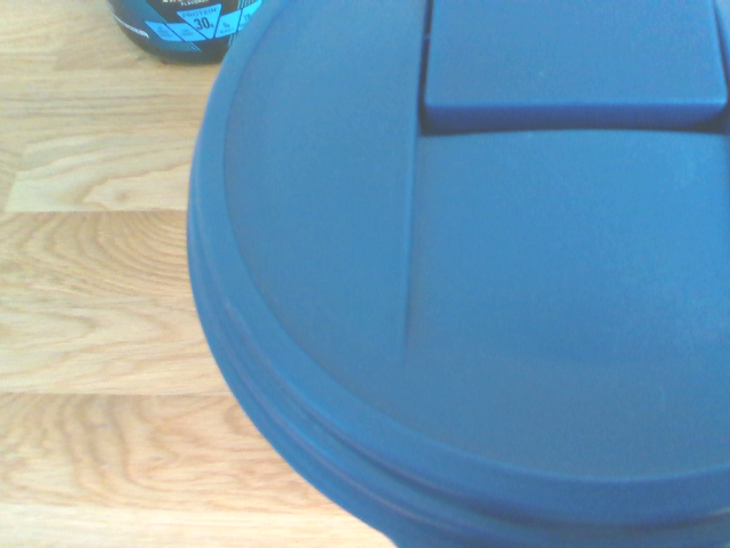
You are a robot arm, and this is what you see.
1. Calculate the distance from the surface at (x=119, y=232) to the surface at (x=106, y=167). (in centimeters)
4.4 cm
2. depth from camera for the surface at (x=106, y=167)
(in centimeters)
38.0 cm
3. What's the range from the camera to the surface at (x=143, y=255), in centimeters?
35.1 cm
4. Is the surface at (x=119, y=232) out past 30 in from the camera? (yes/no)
No
